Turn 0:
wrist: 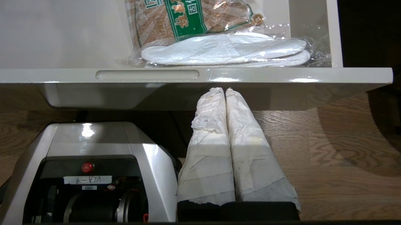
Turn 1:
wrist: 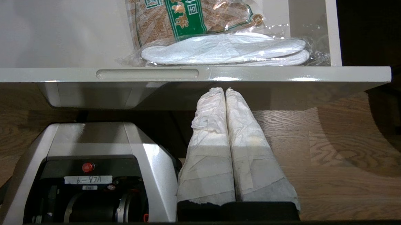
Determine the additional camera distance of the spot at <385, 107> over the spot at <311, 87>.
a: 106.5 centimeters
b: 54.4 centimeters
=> b
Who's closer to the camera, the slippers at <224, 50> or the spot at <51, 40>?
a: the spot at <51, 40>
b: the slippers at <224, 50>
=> b
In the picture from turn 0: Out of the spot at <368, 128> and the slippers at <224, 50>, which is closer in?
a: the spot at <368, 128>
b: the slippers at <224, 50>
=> b
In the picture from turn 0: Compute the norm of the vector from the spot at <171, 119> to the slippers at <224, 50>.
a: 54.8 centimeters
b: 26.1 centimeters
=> a
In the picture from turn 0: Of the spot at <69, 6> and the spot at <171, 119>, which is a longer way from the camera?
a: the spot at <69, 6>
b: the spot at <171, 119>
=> b
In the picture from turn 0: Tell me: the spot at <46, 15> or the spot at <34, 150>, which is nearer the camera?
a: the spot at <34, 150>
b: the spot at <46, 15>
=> b
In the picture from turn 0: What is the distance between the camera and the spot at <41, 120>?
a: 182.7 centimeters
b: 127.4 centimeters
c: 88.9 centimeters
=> c
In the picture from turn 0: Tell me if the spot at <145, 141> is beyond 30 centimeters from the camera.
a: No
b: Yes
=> b
